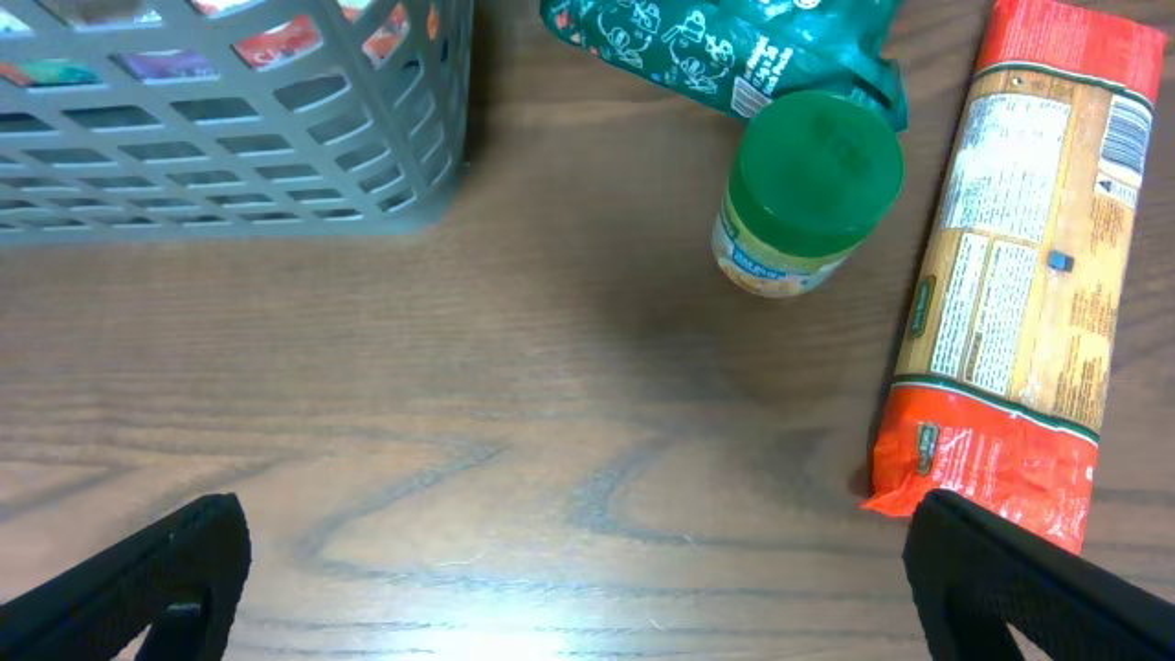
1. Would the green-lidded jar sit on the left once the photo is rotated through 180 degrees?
yes
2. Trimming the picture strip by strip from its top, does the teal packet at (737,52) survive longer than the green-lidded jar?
no
